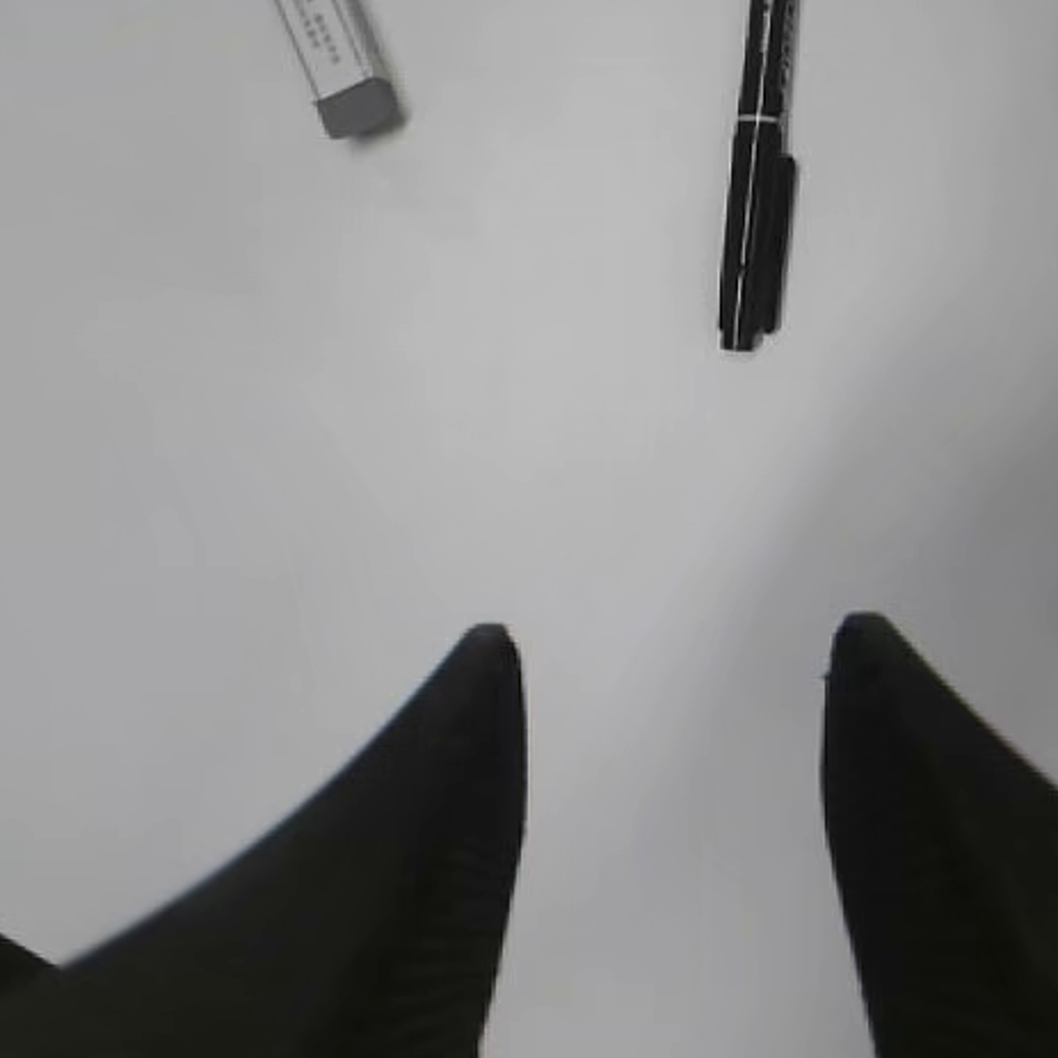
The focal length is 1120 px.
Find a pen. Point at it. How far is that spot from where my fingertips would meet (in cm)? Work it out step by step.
Where the fingertips would meet: pixel (677, 703), depth ≈ 12.1 cm
Pen: pixel (757, 179), depth ≈ 23.7 cm
Forward = object depth - fingertip depth = 23.7 - 12.1 = 11.6 cm
Right of the fingertips ≈ 1.6 cm
Down from the fingertips ≈ -8.6 cm
Total distance = √(forward² + right² + down²) = √(11.6² + 1.6² + (-8.6)²) = 14.5 cm
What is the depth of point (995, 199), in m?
0.238
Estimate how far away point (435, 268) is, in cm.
25.3
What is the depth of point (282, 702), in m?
0.276
